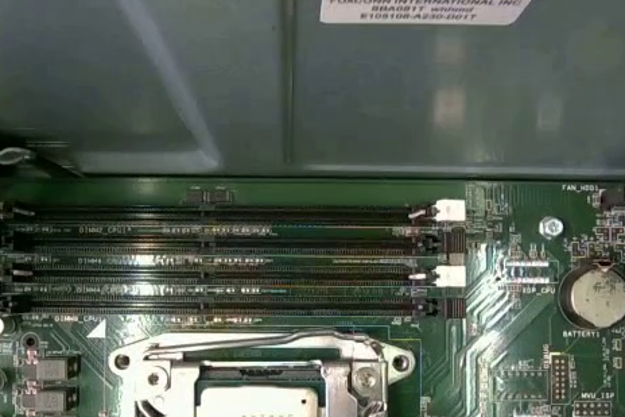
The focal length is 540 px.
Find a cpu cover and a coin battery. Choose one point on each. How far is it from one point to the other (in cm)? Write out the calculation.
Cpu cover: at (160, 412), depth ≈ 17.6 cm
Coin battery: at (597, 297), depth ≈ 17.6 cm
Offset in the image plane ≈ 15.0 cm
Depth offset = 17.6 − 17.6 = 0.0 cm
Total distance = √(offset in the image plane² + depth offset²) = √(15.0² + 0.0²) = 15.0 cm
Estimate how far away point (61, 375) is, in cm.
17.3
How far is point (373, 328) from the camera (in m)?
0.181
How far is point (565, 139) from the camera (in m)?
0.145
